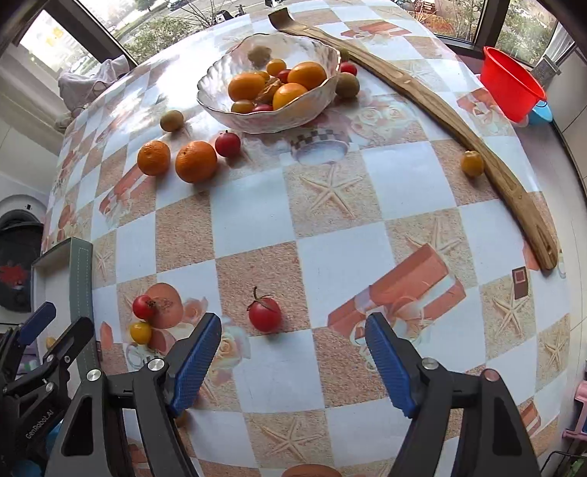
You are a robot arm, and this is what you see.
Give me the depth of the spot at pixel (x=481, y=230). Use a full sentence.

By my estimate, the spot at pixel (x=481, y=230) is 14.6 cm from the camera.

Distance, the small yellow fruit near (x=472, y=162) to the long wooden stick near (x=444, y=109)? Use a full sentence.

The distance separating the small yellow fruit near (x=472, y=162) and the long wooden stick near (x=444, y=109) is roughly 6.4 cm.

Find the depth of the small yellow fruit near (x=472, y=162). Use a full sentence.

The estimated depth of the small yellow fruit near (x=472, y=162) from the camera is 14.4 cm.

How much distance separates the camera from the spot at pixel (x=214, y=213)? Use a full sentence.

The scene depth at the spot at pixel (x=214, y=213) is 19.1 cm.

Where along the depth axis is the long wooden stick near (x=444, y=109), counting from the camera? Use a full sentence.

The distance between the lens and the long wooden stick near (x=444, y=109) is 16.4 cm.

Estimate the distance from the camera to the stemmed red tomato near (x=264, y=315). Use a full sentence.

In camera coordinates, the stemmed red tomato near (x=264, y=315) has a depth of 14.5 cm.

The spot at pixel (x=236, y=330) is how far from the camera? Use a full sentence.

The distance between the camera and the spot at pixel (x=236, y=330) comes out to 16.4 cm.

